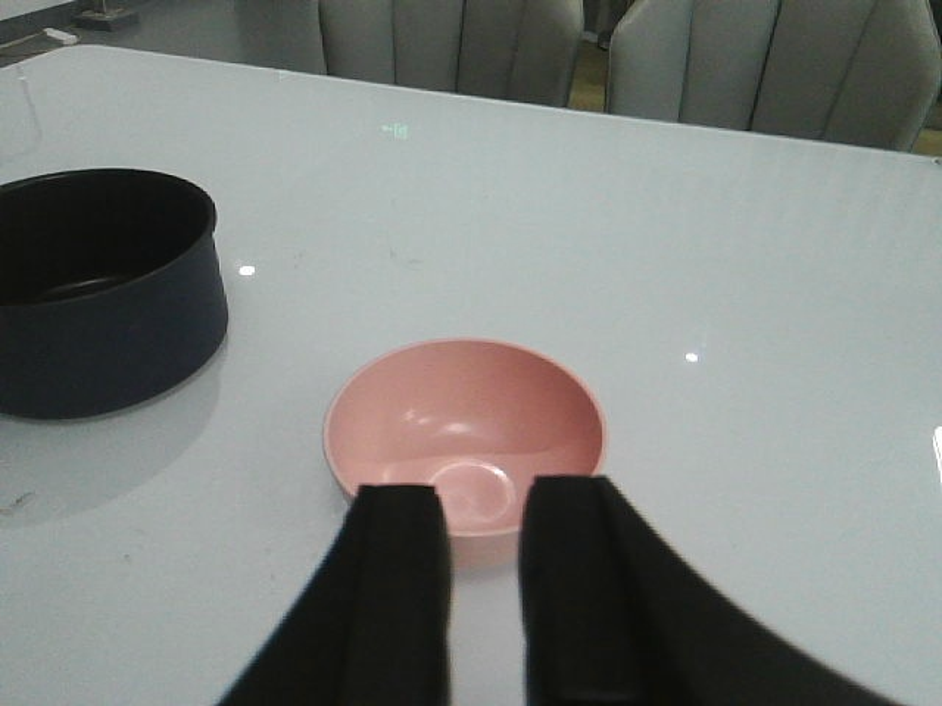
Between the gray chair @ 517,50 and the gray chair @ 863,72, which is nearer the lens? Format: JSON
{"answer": "gray chair @ 863,72"}

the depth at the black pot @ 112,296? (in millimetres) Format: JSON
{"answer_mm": 381}

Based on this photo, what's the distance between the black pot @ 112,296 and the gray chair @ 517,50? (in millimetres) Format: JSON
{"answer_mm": 1050}

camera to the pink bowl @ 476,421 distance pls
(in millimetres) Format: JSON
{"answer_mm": 403}

